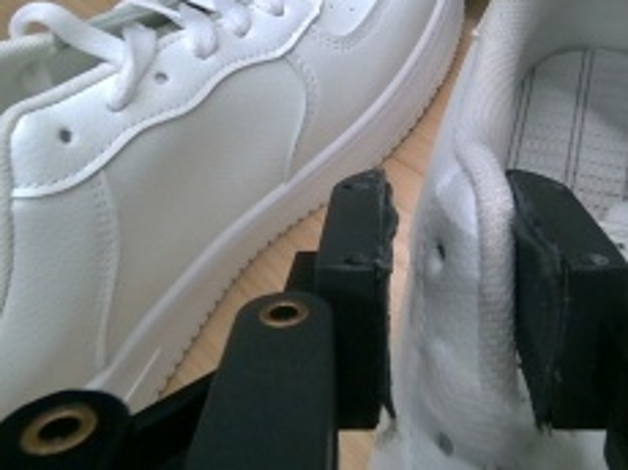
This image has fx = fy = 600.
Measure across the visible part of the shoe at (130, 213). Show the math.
Physical size ≈ 11.7 cm
Endpoints: (30, 5), (190, 338)
Size in pixels = √((190 - 30)² + (338 - 5)²) = 369 px
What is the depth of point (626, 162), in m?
0.15
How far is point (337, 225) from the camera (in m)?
0.09
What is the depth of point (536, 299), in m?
0.08
